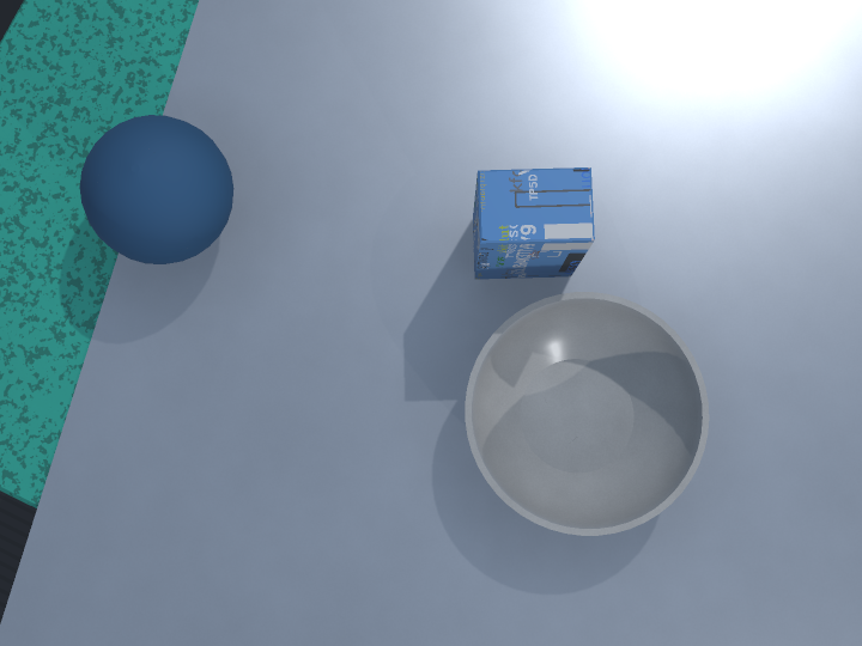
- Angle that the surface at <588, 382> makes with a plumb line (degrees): 90
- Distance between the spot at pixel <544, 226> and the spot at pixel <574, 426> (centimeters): 10.6
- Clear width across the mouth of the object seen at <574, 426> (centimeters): 9.6
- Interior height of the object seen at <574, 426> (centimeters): 3.2
